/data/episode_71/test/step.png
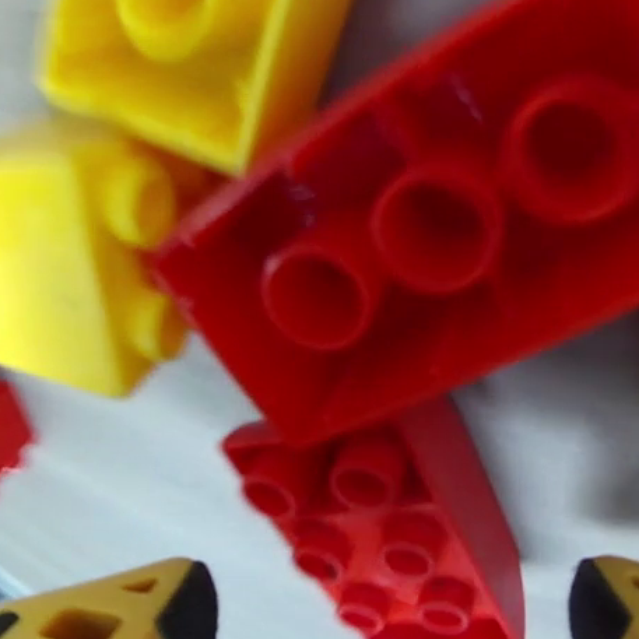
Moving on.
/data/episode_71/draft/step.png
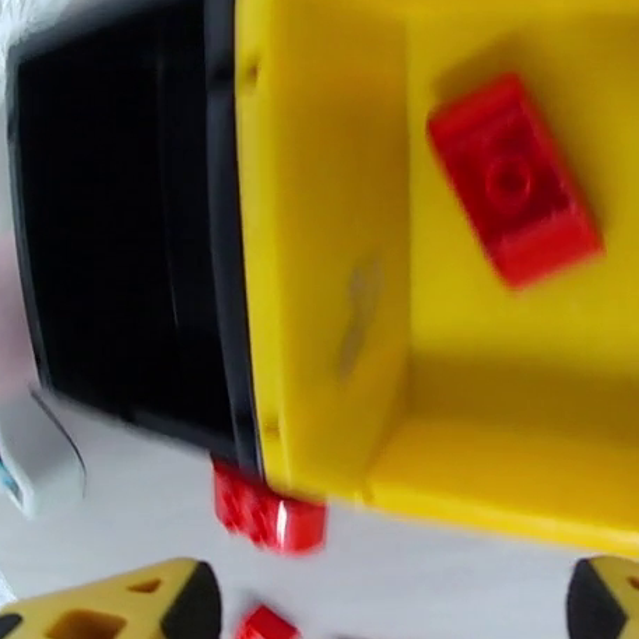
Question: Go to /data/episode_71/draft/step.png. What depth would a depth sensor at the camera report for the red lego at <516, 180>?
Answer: ~16.5 cm

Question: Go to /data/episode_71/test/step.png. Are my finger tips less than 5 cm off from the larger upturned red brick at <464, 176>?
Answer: No

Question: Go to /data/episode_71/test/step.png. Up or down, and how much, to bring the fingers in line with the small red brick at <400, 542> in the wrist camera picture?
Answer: Up 1.9 cm

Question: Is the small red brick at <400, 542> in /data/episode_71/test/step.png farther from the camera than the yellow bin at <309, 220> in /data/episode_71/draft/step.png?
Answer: No

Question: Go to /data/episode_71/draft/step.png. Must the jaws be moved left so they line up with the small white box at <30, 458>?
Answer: Yes

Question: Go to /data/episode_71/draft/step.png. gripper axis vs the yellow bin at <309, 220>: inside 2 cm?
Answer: No

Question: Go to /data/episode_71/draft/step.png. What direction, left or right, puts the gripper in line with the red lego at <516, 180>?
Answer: Right

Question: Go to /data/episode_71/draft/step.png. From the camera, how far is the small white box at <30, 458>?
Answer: ~31.9 cm

